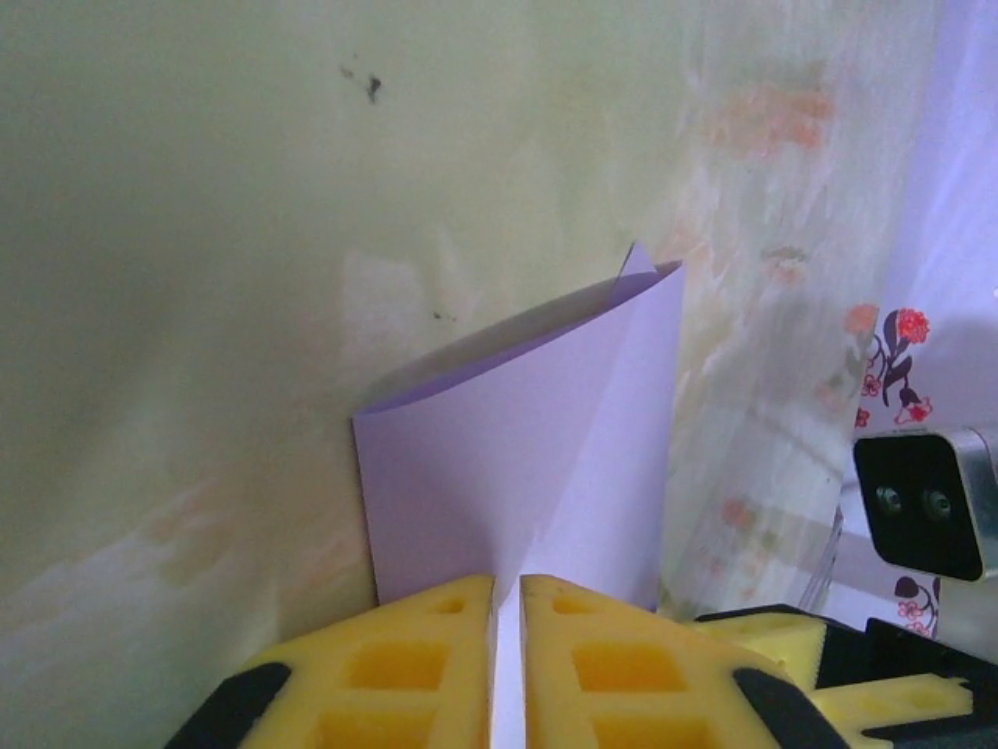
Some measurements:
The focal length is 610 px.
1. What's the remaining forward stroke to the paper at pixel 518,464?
0.010 metres.
